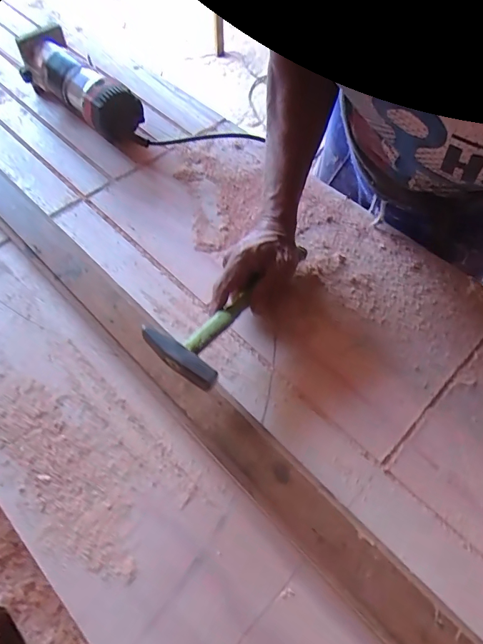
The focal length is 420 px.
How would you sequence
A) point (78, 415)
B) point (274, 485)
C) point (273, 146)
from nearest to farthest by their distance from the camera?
point (274, 485)
point (78, 415)
point (273, 146)

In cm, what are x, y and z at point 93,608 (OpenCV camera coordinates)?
(-12.3, 23.9, 35.3)

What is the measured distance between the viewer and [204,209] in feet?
1.975

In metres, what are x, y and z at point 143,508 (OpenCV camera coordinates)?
(-0.092, 0.174, 0.396)

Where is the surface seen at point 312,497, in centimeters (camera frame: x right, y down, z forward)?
(6.5, 16.1, 39.0)

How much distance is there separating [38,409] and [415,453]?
389 millimetres

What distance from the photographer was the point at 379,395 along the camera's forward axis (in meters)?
0.467

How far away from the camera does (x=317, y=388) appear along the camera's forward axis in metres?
0.467

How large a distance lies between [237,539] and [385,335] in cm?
28.0

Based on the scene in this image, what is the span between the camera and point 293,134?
0.491 meters

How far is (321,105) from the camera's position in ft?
1.616

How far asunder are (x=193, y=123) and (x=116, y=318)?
40.5 centimetres

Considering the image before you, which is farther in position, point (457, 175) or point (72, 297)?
point (72, 297)

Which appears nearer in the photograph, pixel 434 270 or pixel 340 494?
pixel 340 494

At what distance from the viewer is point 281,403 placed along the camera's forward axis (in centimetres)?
45.5

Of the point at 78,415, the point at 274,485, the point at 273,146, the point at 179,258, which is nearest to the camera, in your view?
the point at 274,485

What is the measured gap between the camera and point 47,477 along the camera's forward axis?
1.329 feet

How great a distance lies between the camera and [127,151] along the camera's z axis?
25.74 inches

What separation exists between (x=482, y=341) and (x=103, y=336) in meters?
0.441

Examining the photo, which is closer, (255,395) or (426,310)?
(255,395)

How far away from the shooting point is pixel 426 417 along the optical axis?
1.477 ft

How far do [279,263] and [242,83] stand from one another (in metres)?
2.019

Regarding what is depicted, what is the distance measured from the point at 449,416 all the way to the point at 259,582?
0.838 feet
